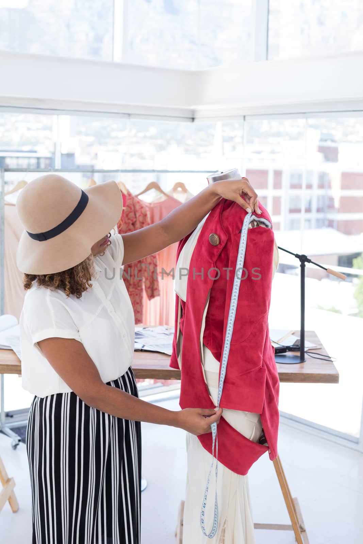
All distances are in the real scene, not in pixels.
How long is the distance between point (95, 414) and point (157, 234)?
640 millimetres

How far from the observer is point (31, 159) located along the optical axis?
140 inches

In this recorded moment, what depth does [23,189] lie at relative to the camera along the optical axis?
4.65 feet

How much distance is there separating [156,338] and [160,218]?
1225mm

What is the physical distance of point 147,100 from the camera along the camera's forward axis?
362 centimetres

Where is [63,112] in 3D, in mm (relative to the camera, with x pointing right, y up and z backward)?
(-820, 1112, -3510)

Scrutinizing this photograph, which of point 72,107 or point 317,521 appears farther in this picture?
point 72,107

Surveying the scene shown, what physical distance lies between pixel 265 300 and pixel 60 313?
590 millimetres

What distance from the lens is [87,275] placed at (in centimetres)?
151

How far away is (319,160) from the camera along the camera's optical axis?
3.42 meters

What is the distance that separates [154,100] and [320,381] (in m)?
2.49

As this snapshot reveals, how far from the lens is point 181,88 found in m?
3.75

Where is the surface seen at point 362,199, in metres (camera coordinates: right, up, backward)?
(1.17, 0.47, -3.28)

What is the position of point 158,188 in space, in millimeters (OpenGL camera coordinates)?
(-151, 556, -3348)

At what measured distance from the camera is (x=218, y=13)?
3795mm

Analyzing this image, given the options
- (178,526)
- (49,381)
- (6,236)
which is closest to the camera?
(49,381)

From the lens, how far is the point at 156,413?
149cm

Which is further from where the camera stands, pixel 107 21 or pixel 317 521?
pixel 107 21

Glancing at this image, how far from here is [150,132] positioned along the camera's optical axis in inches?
155

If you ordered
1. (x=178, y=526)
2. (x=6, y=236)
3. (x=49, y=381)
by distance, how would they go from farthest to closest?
(x=6, y=236) > (x=178, y=526) > (x=49, y=381)

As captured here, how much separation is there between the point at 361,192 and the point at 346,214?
0.17 m

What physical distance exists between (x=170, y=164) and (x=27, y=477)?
2.50 meters
